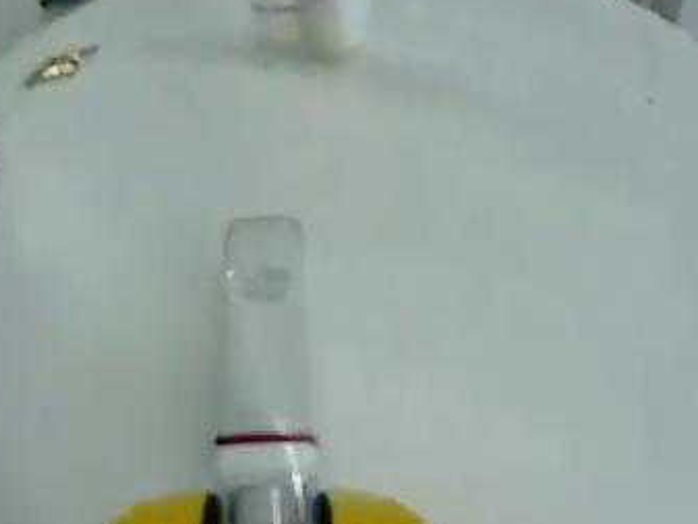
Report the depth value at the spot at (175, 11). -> 38.9cm
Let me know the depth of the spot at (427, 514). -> 12.1cm
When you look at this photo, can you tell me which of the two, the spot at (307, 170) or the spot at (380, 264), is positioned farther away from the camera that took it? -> the spot at (307, 170)
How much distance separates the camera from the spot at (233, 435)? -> 10.4cm
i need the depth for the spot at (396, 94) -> 26.6cm
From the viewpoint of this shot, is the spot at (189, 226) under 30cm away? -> yes
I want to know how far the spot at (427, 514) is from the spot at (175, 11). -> 49.2cm
